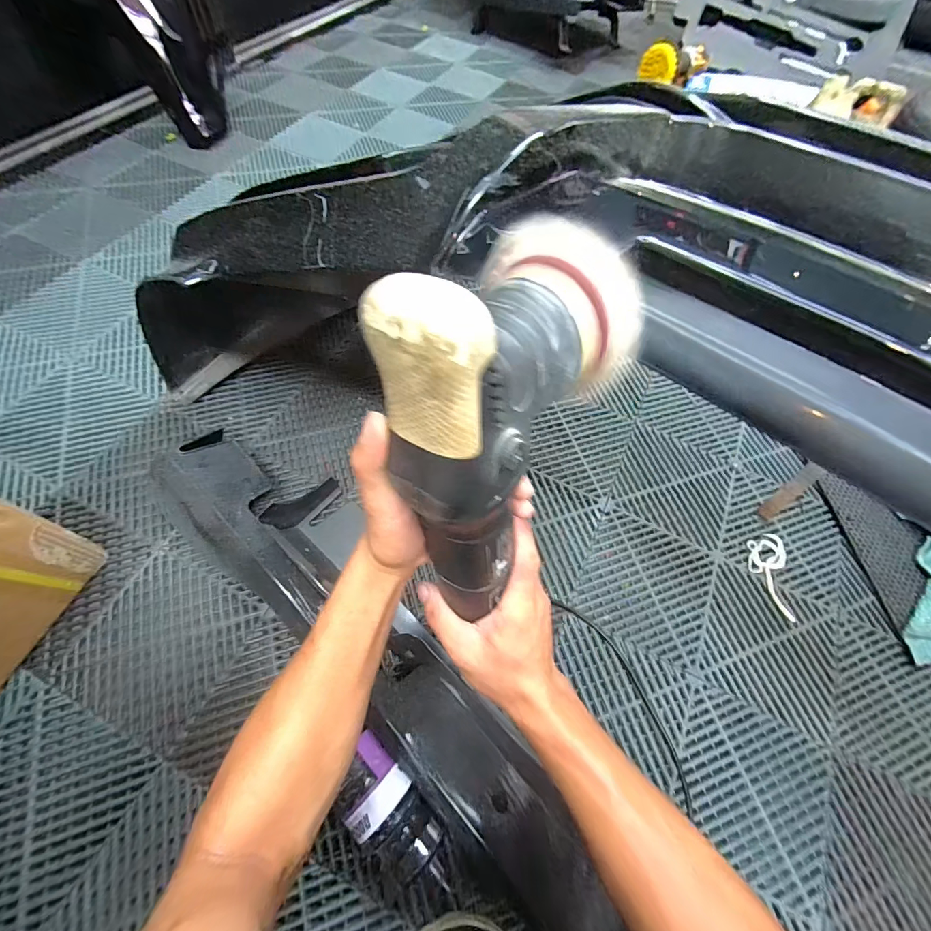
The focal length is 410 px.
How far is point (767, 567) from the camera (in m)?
0.691
